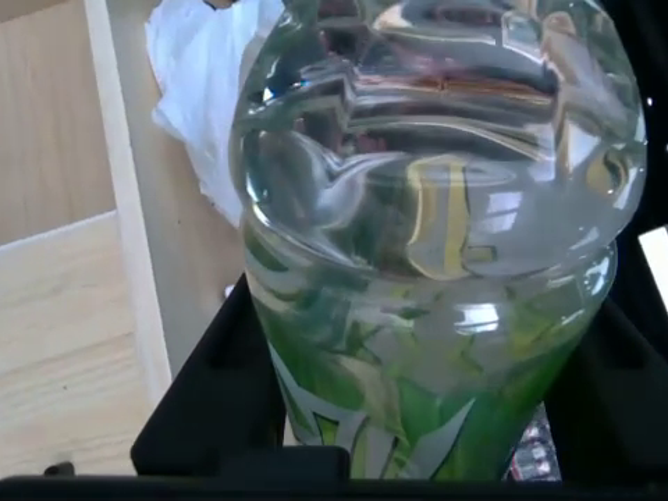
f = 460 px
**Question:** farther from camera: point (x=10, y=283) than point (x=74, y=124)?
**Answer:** no

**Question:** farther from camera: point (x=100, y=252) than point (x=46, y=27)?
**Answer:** no

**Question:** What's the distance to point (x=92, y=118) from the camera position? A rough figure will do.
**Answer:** 106 centimeters

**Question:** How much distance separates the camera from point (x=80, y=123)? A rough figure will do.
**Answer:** 107 centimeters

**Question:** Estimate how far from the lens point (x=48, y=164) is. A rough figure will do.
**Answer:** 106 centimeters

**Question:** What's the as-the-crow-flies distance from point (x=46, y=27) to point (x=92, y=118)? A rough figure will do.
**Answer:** 28 centimeters

